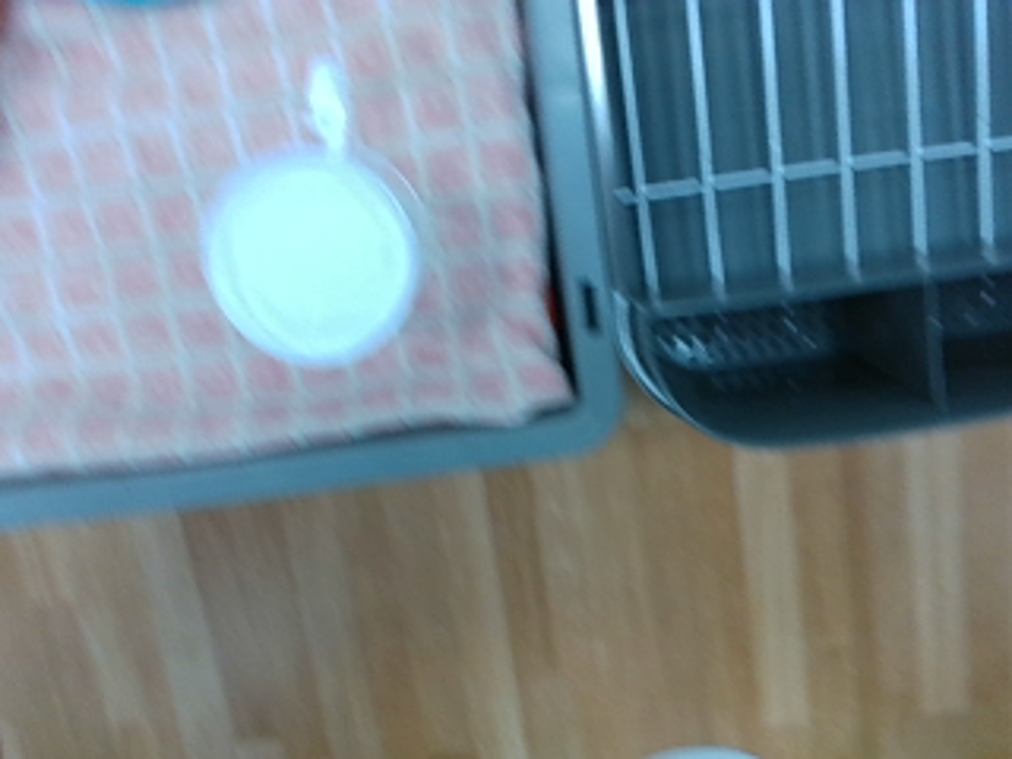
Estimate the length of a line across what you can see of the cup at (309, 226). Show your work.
Physical size ≈ 6.5 cm
Edge pixels: (208, 277), (389, 187)
Size in the image = √((389 - 208)² + (277 - 187)²) = 202 px
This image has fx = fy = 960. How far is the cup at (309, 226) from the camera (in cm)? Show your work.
Distance from the camera = focal length · physical size / size in the image = 960 · 6.5 / 202 = 30.9 cm
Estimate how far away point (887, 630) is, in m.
0.539
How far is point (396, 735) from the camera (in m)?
0.548
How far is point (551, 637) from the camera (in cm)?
53.6
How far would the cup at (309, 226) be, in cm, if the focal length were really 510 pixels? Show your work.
Distance from the camera = focal length · physical size / size in the image = 510 · 6.5 / 202 = 16.4 cm
